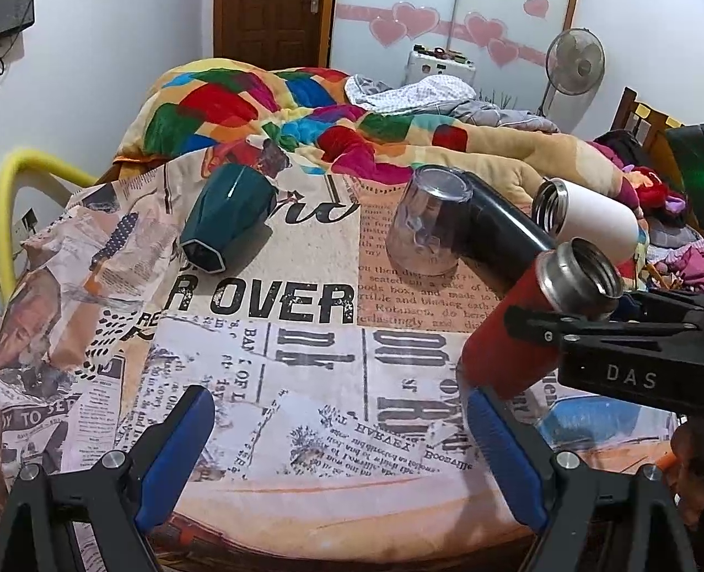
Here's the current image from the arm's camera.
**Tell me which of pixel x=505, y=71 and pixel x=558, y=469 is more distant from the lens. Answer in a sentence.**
Between pixel x=505, y=71 and pixel x=558, y=469, the one lying at greater depth is pixel x=505, y=71.

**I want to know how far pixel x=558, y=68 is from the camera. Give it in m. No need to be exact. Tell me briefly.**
Pixel x=558, y=68 sits 1.24 m from the camera.

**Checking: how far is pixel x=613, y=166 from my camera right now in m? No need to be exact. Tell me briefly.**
The camera sees pixel x=613, y=166 at a depth of 0.61 m.

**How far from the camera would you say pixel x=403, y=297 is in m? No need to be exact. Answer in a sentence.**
Seen from the camera, pixel x=403, y=297 lies at a depth of 0.29 m.

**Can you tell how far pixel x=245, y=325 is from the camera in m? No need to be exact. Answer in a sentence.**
As far as I can tell, pixel x=245, y=325 is 0.26 m from the camera.

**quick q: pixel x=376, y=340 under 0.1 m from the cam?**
No.

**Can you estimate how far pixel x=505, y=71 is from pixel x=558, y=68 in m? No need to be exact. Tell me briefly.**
As the crow flies, pixel x=558, y=68 to pixel x=505, y=71 is 0.53 m.

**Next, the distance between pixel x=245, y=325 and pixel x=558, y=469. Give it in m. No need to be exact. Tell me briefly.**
The estimated distance from pixel x=558, y=469 to pixel x=245, y=325 is 0.24 m.

